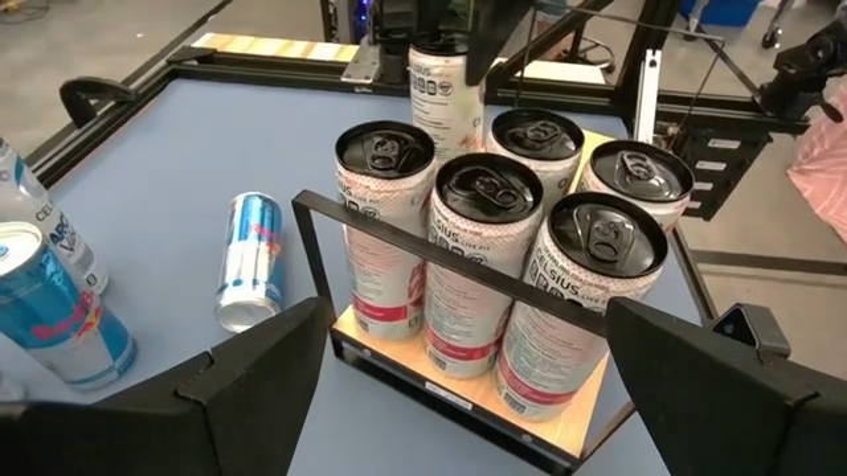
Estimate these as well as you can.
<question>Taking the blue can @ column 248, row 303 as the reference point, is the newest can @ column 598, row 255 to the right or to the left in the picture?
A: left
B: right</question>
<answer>B</answer>
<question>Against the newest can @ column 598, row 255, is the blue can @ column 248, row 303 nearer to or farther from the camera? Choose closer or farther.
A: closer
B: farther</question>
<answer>B</answer>
